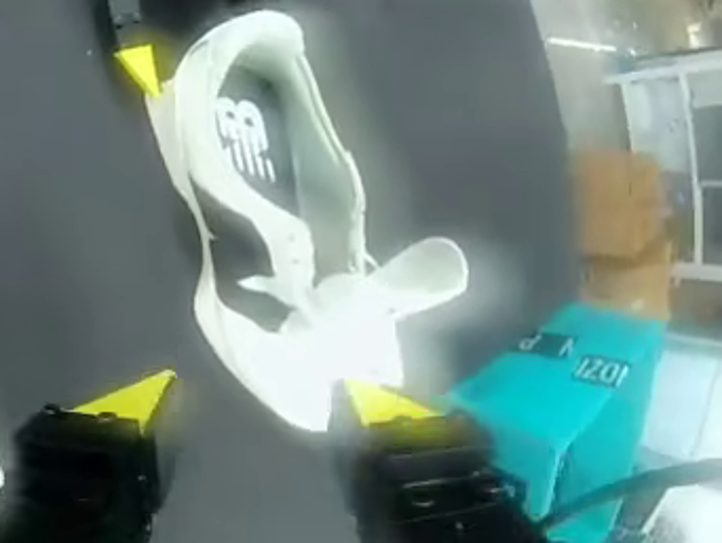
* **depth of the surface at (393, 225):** 39.2 cm
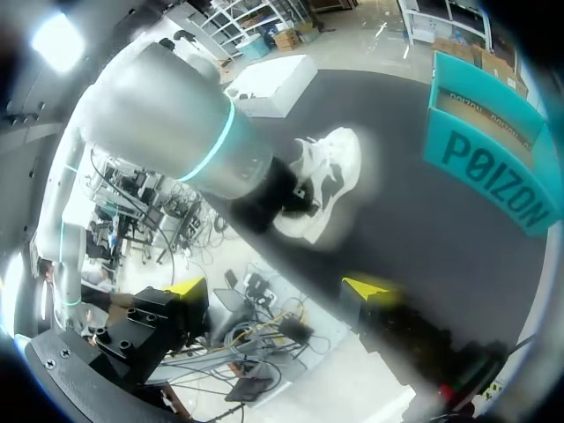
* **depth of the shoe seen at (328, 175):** 34.4 cm
